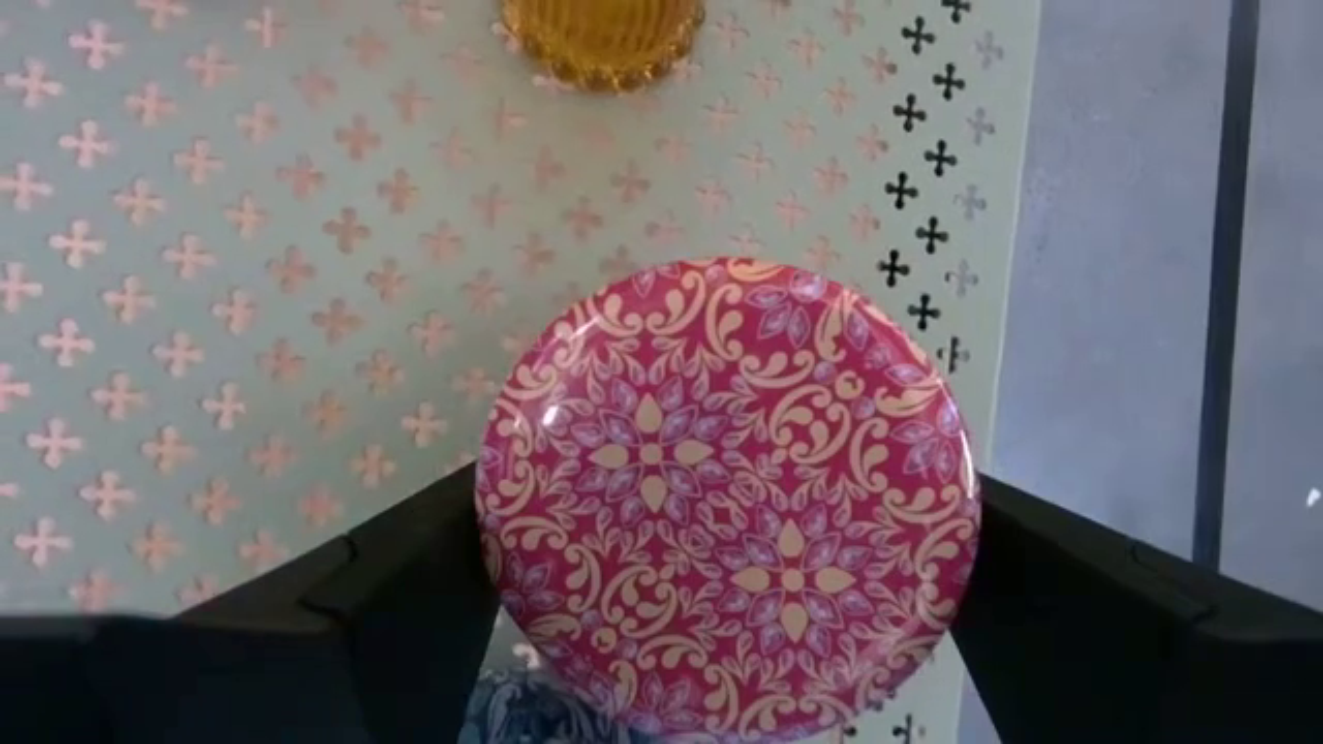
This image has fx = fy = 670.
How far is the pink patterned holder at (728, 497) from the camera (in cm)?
7.7
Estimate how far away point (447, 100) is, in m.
0.12
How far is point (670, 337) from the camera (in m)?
0.08
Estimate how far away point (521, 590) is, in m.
0.08
